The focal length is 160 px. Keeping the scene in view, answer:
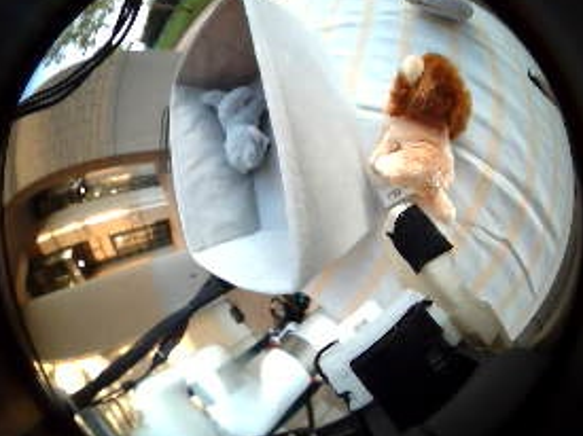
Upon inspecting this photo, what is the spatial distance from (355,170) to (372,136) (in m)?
0.078

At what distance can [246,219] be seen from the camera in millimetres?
308

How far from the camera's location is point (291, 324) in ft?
1.654

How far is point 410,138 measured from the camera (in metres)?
0.109

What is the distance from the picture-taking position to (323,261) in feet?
0.311

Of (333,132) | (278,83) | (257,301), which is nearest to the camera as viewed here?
(278,83)

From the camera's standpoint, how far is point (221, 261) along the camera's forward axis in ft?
0.613

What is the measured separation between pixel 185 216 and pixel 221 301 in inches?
138.45

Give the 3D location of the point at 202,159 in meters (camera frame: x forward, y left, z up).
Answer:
(0.255, 0.158, 0.104)

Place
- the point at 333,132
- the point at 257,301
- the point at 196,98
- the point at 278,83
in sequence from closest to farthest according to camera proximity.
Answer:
the point at 278,83 → the point at 333,132 → the point at 196,98 → the point at 257,301

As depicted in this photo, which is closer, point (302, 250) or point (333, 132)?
point (302, 250)

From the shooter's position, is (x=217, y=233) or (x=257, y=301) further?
(x=257, y=301)

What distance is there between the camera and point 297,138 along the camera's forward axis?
8.3 cm

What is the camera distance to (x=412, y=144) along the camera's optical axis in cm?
10.8

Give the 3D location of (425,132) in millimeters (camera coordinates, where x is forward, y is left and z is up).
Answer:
(99, -110, 71)

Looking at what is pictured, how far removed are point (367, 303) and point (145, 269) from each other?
4.713 m

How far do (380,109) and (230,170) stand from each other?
26.5 cm

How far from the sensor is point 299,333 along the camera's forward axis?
10.68 inches

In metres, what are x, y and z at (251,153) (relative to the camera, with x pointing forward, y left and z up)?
(0.231, 0.061, 0.098)

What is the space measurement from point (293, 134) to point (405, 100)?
0.109m

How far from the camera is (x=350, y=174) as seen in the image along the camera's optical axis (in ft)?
0.439

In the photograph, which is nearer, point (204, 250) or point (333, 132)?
point (333, 132)

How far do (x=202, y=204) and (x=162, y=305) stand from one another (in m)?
3.794
